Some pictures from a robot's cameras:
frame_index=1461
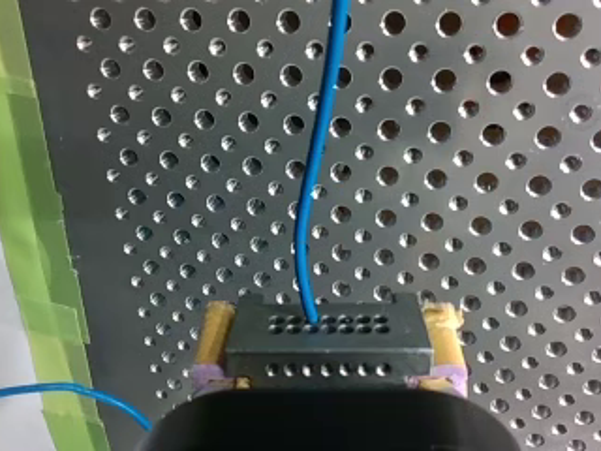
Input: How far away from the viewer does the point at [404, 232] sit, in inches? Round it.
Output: 10
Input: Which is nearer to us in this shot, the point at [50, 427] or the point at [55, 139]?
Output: point at [55, 139]
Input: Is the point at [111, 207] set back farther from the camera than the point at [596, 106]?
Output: yes
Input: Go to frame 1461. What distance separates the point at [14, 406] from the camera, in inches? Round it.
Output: 15
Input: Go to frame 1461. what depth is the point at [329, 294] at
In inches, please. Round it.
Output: 11
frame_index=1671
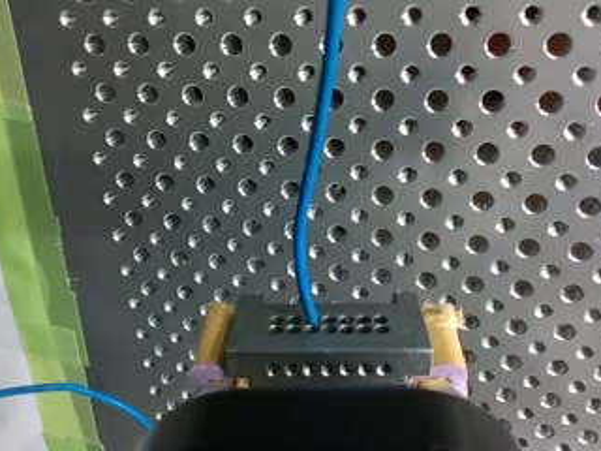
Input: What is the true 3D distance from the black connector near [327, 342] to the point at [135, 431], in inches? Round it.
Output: 11
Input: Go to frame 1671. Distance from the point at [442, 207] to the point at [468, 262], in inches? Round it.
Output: 1
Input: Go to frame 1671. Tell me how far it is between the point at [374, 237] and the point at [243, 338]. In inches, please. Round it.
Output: 5
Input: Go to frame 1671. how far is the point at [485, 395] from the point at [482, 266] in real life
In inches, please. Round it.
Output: 3
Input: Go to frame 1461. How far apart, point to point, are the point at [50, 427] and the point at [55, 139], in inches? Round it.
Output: 8
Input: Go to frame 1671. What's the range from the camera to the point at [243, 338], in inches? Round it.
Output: 5
